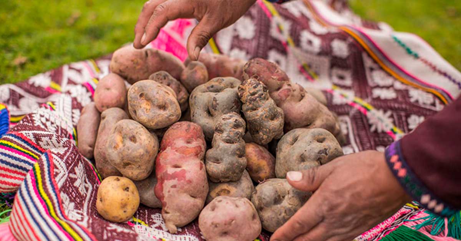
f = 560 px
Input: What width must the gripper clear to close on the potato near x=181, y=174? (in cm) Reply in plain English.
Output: Side to side, the width of the potato near x=181, y=174 is about 6.6cm.
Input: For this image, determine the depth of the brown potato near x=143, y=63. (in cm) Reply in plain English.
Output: Seen from the camera, the brown potato near x=143, y=63 lies at a depth of 89.3cm.
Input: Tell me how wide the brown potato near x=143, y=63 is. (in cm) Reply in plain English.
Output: The physical width of the brown potato near x=143, y=63 comes out to 4.9cm.
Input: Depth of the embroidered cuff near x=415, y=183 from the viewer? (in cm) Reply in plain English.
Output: From the lens, the embroidered cuff near x=415, y=183 is about 63.2cm away.
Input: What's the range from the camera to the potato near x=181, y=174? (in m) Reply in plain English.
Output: The estimated depth of the potato near x=181, y=174 from the camera is 0.742m.
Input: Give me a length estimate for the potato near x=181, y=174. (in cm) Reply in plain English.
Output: Lengthwise, the potato near x=181, y=174 comes in at around 14.9cm.
